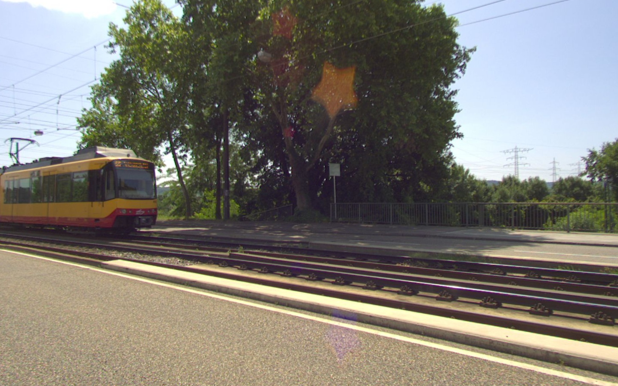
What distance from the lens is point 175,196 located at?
1744 centimetres

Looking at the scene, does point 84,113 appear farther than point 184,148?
Yes

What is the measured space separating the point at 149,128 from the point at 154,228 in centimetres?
2148

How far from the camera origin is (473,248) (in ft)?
42.2

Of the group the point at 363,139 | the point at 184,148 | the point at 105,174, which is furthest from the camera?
the point at 184,148

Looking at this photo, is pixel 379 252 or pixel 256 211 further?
pixel 256 211

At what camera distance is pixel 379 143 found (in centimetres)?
2823

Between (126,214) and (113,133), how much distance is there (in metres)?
26.0

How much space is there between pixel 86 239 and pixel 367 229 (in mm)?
13197

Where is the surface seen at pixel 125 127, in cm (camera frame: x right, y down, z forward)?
(-1669, -583, 3825)

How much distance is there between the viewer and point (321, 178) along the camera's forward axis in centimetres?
3535

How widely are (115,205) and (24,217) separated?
9598 millimetres

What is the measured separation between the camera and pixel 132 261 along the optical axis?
10610 mm

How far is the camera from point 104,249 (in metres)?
14.6

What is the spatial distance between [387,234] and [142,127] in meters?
28.0

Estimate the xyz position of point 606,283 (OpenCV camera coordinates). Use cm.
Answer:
(557, 164, 832)

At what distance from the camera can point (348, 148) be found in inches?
1244

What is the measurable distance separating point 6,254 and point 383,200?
21.1 metres

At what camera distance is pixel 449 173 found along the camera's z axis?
34713 millimetres

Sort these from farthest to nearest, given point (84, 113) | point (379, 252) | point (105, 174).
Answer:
point (84, 113), point (105, 174), point (379, 252)

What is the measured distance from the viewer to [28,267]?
31.3 ft

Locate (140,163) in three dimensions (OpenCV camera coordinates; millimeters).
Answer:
(-6663, -1126, 16634)
